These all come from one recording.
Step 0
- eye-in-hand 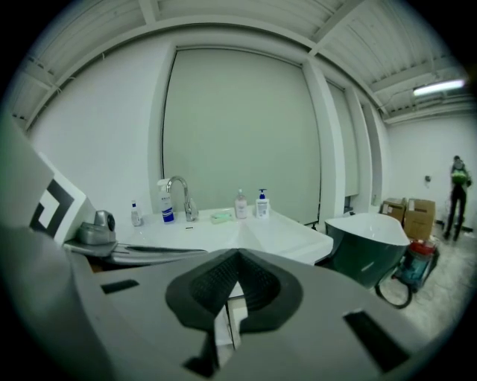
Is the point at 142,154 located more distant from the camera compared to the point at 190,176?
Nope.
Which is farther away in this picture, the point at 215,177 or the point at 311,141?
point at 311,141
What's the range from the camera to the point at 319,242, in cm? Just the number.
28.8
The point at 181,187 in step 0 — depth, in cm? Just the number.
78.1
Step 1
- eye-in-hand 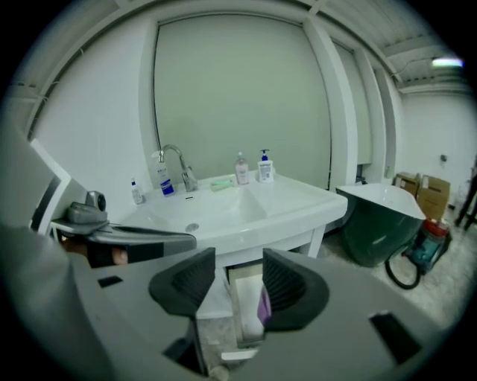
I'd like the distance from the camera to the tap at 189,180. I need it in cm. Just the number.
53.9
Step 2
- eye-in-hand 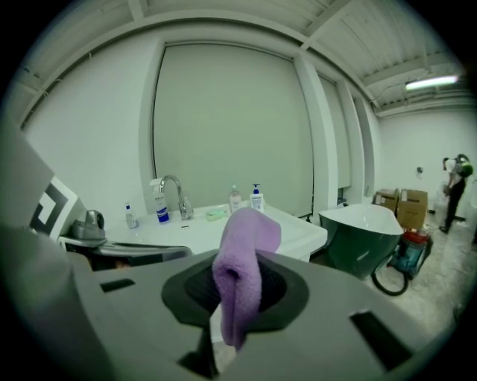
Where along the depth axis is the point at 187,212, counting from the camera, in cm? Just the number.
56.1
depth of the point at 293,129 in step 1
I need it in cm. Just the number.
82.5
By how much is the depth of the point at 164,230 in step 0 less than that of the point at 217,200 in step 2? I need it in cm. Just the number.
37.3
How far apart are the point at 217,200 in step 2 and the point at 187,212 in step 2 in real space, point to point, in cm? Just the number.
34.3
